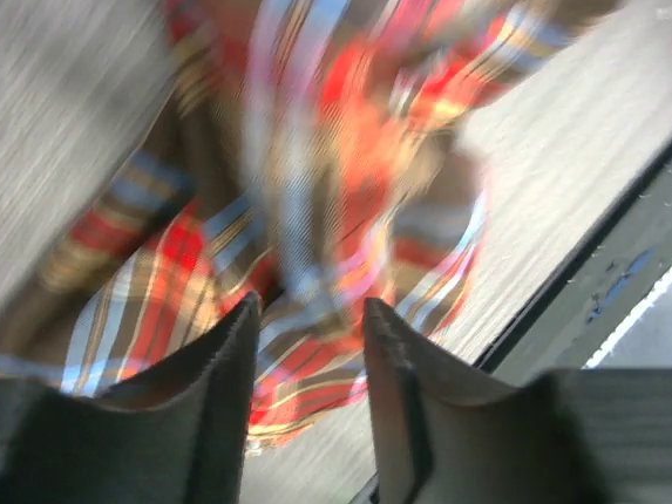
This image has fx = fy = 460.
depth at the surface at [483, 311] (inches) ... 14.1
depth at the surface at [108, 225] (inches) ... 8.3
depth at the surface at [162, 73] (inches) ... 7.7
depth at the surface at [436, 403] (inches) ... 2.5
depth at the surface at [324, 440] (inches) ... 13.5
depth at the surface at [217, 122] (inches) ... 8.2
